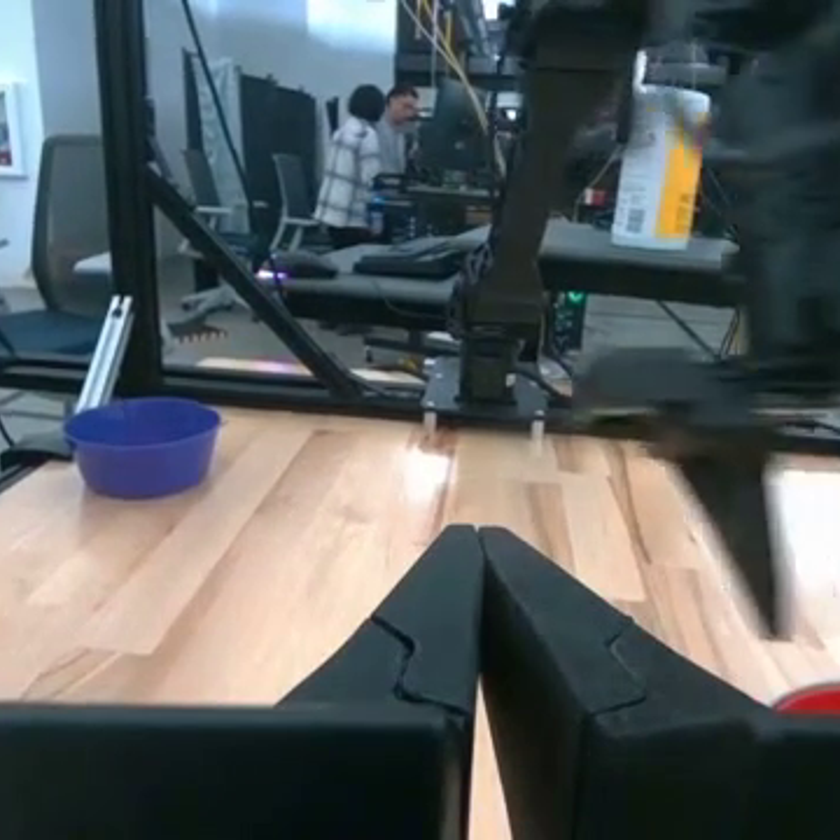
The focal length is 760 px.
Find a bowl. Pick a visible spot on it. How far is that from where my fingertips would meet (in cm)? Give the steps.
Where the fingertips would meet: pixel (489, 552), depth ~ 10.9 cm
Bowl: pixel (159, 467), depth ~ 56.0 cm
Ahead = object depth - fingertip depth = 56.0 - 10.9 = 45.1 cm
Right of the fingertips ~ -20.0 cm
Down from the fingertips ~ 1.4 cm
Total distance = sqrt(ahead**2 + right**2 + down**2) = sqrt(45.1**2 + (-20.0)**2 + 1.4**2) = 49.4 cm
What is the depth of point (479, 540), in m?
0.10
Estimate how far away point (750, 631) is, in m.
0.45
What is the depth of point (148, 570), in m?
0.47
